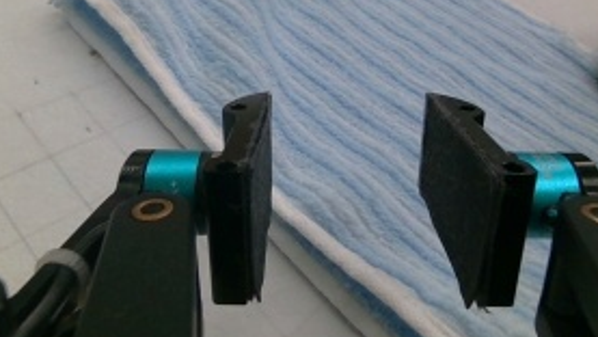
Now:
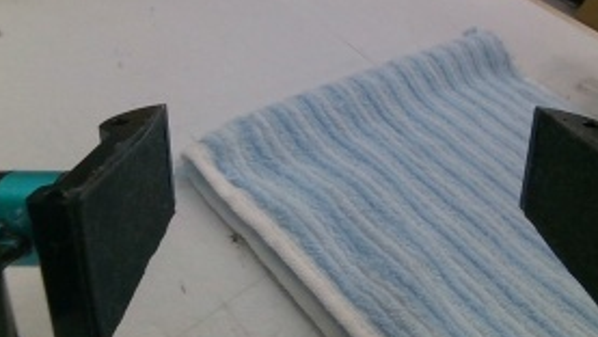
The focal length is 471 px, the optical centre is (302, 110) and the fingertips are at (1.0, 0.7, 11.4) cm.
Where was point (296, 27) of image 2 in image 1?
out of view
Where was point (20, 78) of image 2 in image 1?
out of view
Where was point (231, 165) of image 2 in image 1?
out of view
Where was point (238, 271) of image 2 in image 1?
[90, 74]
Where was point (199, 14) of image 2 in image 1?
out of view
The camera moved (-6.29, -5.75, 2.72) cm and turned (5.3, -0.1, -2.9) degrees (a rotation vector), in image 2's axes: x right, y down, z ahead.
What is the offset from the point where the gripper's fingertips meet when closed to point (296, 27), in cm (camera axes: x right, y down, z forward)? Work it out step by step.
Same point in image 1: out of view, so can't triangulate
Estimated depth ≈ 31.6 cm
Right of the camera = (x - centre x) × depth / focal length = (296 - 302) × 31.6 / 471 = -0.4 cm
Down from the camera = (y - centre y) × depth / focal length = (27 - 110) × 31.6 / 471 = -5.6 cm
Offset = (right, down, depth) - fingertips = (-0.4, -5.6, 31.6) - (1.0, 0.7, 11.4) = (-1.4, -6.3, 20.2) cm
If I closed now, would that point be between the fingertips? no
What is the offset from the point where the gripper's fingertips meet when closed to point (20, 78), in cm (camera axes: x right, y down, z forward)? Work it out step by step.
Same point in image 1: out of view, so can't triangulate
Estimated depth ≈ 20.4 cm
Right of the camera = (x - centre x) × depth / focal length = (20 - 302) × 20.4 / 471 = -12.2 cm
Down from the camera = (y - centre y) × depth / focal length = (78 - 110) × 20.4 / 471 = -1.4 cm
Offset = (right, down, depth) - fingertips = (-12.2, -1.4, 20.4) - (1.0, 0.7, 11.4) = (-13.2, -2.1, 9.0) cm
If I closed now, would that point be between the fingertips? no
